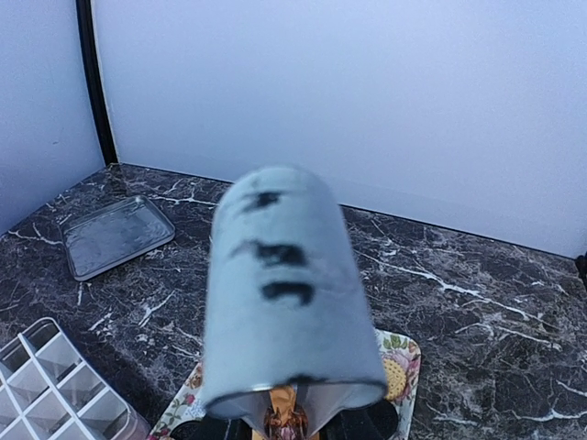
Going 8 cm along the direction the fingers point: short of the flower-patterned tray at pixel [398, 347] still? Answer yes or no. Yes.
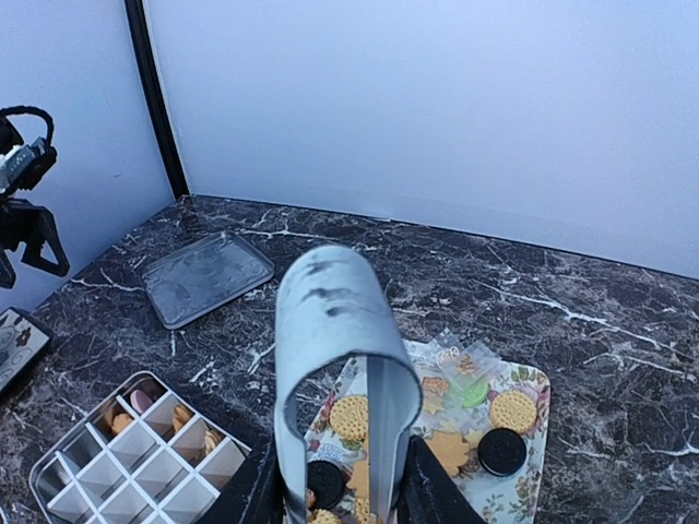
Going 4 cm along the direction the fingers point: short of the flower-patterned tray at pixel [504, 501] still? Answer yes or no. Yes.
